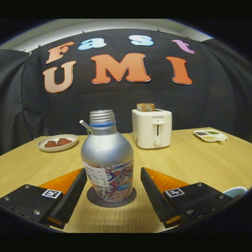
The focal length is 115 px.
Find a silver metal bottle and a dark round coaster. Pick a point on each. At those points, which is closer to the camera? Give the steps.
Silver metal bottle: pixel (107, 154), depth ≈ 12.8 cm
Dark round coaster: pixel (112, 204), depth ≈ 16.2 cm
Comparison: 12.8 < 16.2
Closer: silver metal bottle
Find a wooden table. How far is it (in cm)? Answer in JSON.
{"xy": [198, 161], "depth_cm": 25.6}
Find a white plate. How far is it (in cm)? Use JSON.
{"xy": [57, 142], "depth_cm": 53.8}
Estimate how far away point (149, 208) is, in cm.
14.2
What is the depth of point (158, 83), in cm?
64.1
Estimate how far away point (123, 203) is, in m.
0.163
